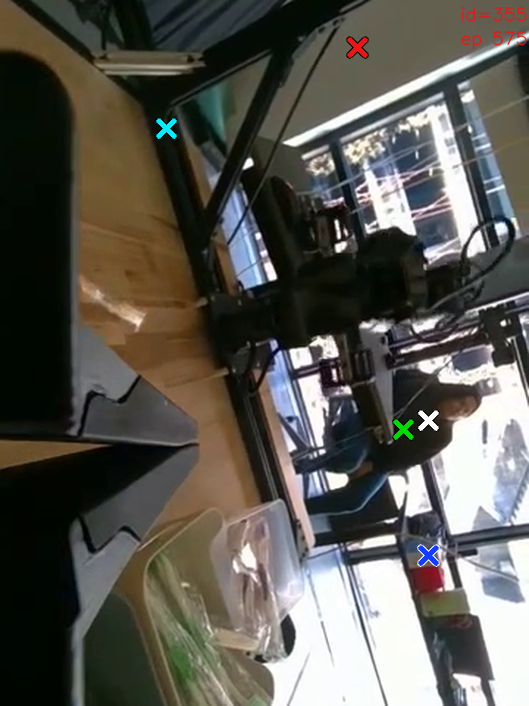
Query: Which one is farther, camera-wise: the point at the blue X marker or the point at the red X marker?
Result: From the camera's viewpoint, the farther of the point at the blue X marker and the point at the red X marker is the point at the red X marker.
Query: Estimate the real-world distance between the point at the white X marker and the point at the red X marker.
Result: As the crow flies, the point at the white X marker to the point at the red X marker is 2.42 metres.
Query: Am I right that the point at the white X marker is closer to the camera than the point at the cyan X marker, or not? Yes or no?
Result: no
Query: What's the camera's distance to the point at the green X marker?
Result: The distance between the lens and the point at the green X marker is 2.67 metres.
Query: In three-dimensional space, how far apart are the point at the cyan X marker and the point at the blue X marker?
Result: Straight-line distance, the point at the cyan X marker to the point at the blue X marker: 2.04 metres.
